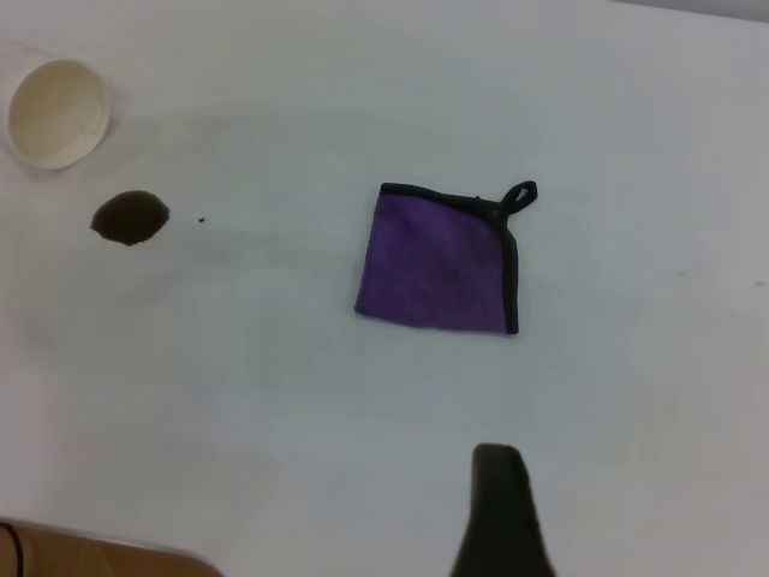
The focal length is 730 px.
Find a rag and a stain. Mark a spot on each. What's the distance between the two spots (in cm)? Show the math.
Rag: pixel (439, 259), depth ≈ 55.0 cm
Stain: pixel (129, 218), depth ≈ 57.2 cm
Gap across the image ≈ 24.2 cm
Depth gap = 57.2 − 55.0 = 2.2 cm
Straight-line distance = √(gap across the image² + depth gap²) = √(24.2² + 2.2²) = 24.3 cm
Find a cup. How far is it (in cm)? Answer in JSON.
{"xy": [54, 113], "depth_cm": 59.3}
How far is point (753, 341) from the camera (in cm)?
52.8
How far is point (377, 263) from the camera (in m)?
0.54
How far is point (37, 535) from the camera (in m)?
0.45
